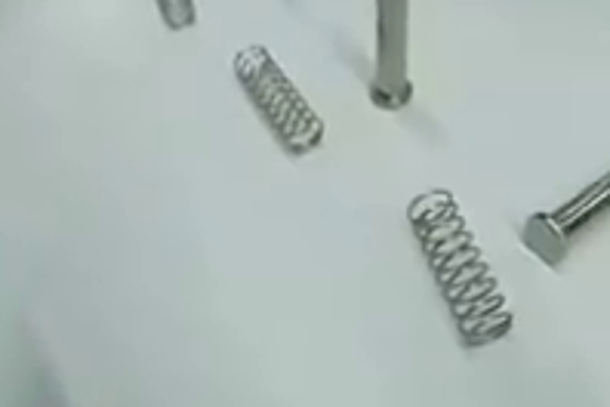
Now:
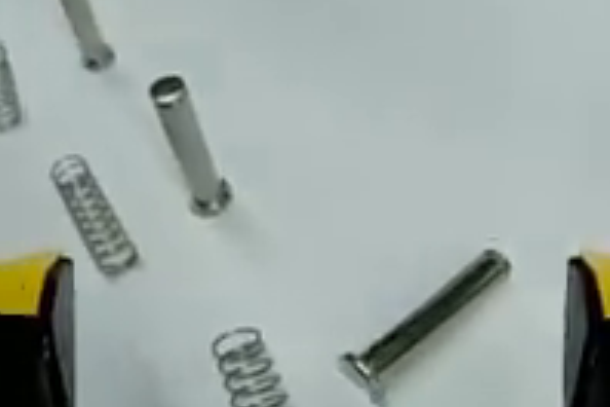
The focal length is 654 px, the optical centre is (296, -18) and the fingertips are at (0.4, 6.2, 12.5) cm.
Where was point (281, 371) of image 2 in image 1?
[472, 231]
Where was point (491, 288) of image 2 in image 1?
out of view
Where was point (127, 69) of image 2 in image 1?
out of view
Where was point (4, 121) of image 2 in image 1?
[178, 20]
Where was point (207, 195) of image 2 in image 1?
[392, 89]
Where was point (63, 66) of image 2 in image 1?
out of view
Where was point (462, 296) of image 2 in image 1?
out of view
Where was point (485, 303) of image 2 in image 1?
out of view
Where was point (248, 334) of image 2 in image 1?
[441, 195]
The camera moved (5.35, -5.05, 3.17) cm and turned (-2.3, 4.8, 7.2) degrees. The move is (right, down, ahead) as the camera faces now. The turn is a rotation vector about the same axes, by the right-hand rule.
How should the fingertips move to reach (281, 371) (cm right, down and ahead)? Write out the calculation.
Match in image 1: (472, 231)
Lens distortion: too large to triangulate
Estimated depth ≈ 17.4 cm
Right of the camera ≈ -0.5 cm
Down from the camera ≈ 11.9 cm
Offset = (right, down, depth) - fingertips = (-0.5, 11.9, 17.4) - (0.4, 6.2, 12.5) = (-0.9, 5.7, 4.9) cm
Between the fingers? no
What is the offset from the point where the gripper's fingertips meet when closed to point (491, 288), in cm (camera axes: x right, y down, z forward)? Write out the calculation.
Match in image 1: out of view, so can't triangulate
Estimated depth ≈ 18.6 cm
Right of the camera ≈ 6.2 cm
Down from the camera ≈ 9.8 cm
Offset = (right, down, depth) - fingertips = (6.2, 9.8, 18.6) - (0.4, 6.2, 12.5) = (5.8, 3.6, 6.1) cm
Between the fingers? no
